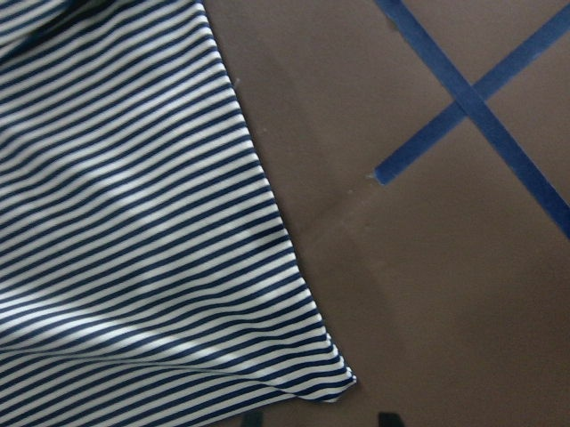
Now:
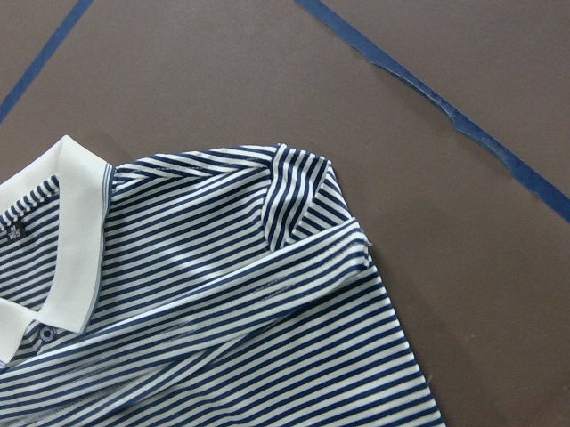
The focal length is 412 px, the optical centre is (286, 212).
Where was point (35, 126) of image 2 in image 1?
out of view
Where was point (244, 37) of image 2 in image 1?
out of view
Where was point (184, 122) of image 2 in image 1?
out of view
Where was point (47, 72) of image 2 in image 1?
out of view
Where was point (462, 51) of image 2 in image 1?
out of view
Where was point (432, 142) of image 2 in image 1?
out of view
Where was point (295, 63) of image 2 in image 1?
out of view
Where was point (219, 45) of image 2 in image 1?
out of view
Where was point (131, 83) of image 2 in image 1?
out of view
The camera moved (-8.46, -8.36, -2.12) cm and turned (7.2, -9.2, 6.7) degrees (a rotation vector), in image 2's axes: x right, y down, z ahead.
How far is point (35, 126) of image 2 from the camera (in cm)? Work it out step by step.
Match in image 1: out of view, so can't triangulate
Depth by eye: about 30.2 cm
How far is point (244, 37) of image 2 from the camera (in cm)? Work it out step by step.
Match in image 1: out of view, so can't triangulate
Depth by eye: about 27.1 cm
